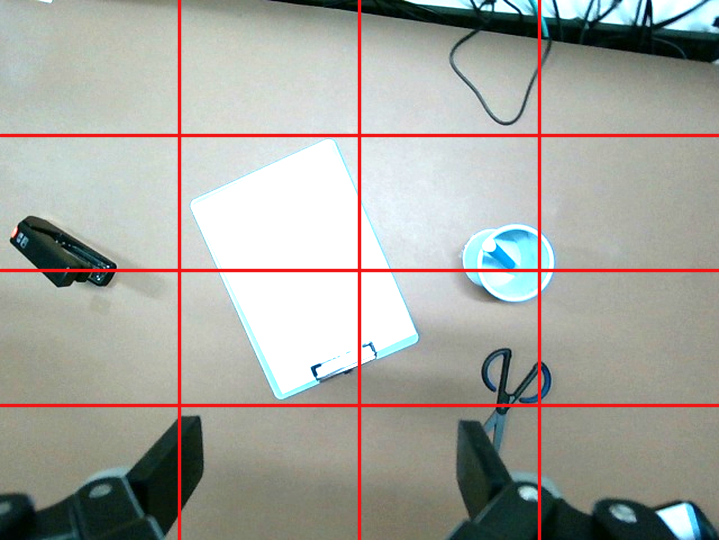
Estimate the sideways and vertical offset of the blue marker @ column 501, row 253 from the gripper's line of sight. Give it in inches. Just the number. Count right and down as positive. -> [7.2, -1.6]
